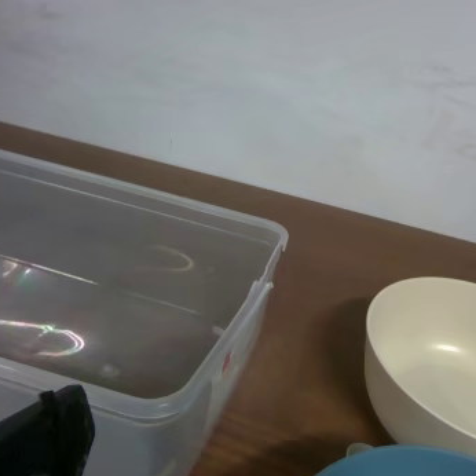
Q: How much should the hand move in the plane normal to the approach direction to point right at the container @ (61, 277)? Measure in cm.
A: Move the gripper 21.9 centimeters to the left and 11.7 centimeters down.
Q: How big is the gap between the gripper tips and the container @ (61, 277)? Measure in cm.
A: The container @ (61, 277) is 36.9 centimeters away.
